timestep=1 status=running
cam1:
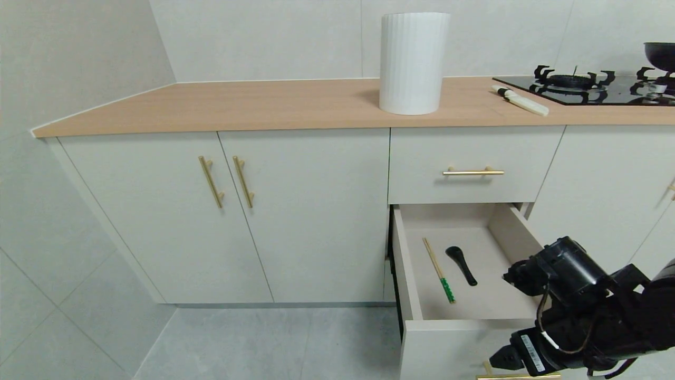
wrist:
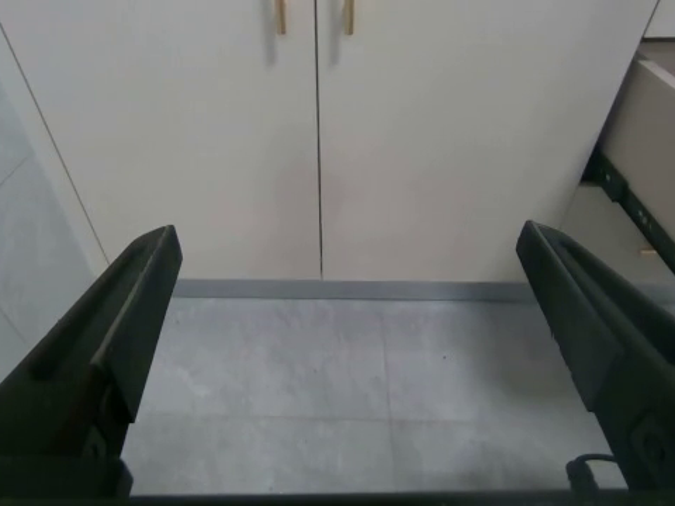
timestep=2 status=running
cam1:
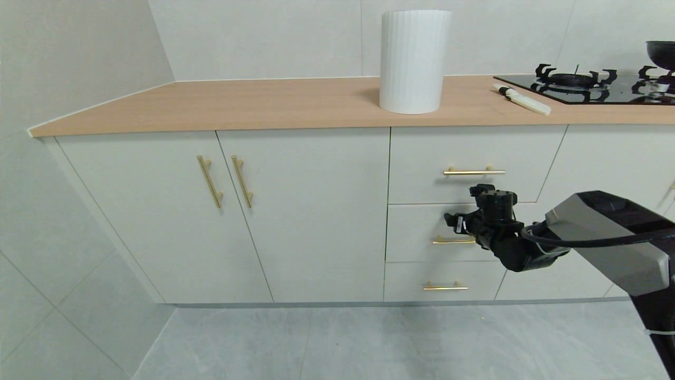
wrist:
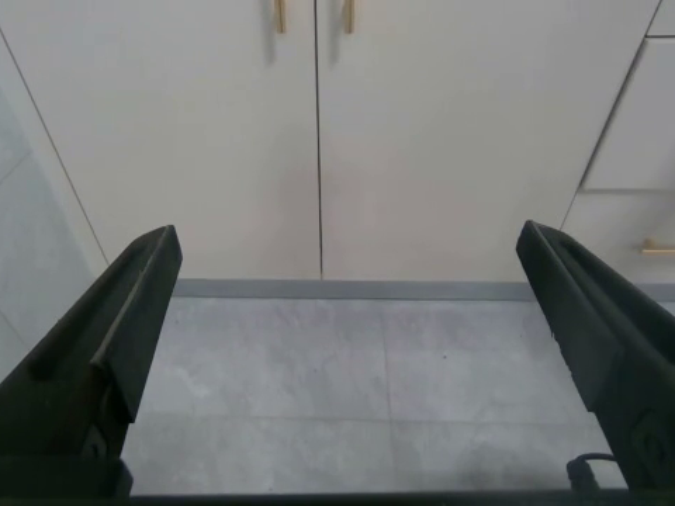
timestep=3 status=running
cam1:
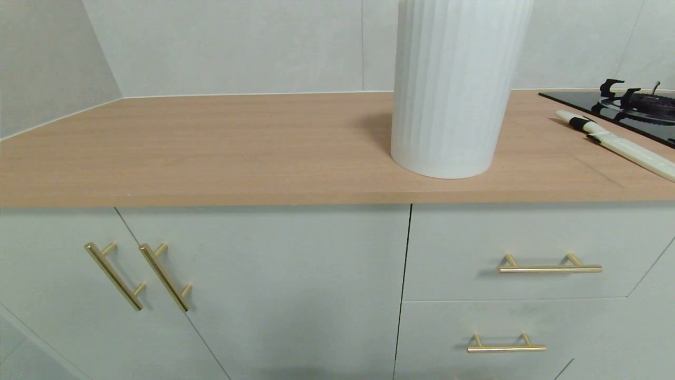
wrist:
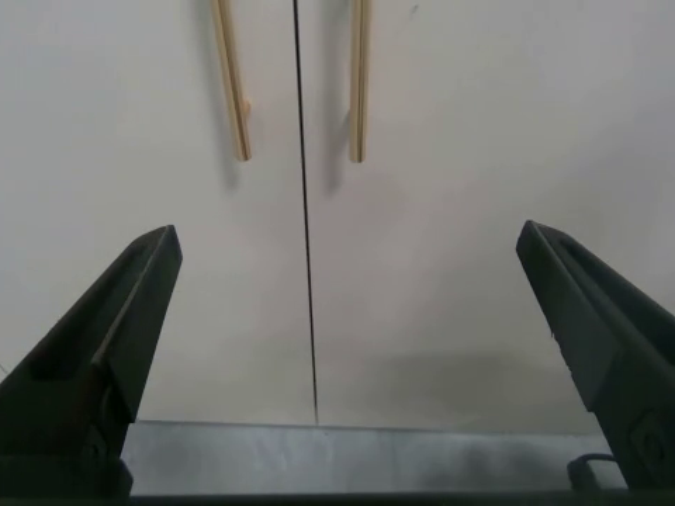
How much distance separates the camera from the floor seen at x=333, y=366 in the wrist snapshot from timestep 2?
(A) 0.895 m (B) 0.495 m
(A) 0.895 m
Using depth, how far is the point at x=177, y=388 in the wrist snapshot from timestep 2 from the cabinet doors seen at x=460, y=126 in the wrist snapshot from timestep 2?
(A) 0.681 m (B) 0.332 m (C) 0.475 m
(A) 0.681 m
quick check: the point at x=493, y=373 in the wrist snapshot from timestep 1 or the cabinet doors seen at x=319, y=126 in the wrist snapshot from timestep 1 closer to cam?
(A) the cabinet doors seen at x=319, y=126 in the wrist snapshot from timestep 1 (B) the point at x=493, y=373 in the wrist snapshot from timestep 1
(A) the cabinet doors seen at x=319, y=126 in the wrist snapshot from timestep 1
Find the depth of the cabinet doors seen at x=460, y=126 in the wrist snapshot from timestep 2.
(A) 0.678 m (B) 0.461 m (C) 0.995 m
(A) 0.678 m
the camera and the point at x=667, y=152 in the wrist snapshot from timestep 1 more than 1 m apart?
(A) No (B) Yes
(A) No
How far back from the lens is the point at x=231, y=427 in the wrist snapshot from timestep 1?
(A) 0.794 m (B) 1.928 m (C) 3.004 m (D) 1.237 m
(A) 0.794 m
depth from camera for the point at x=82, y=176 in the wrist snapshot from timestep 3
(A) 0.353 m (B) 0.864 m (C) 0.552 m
(A) 0.353 m
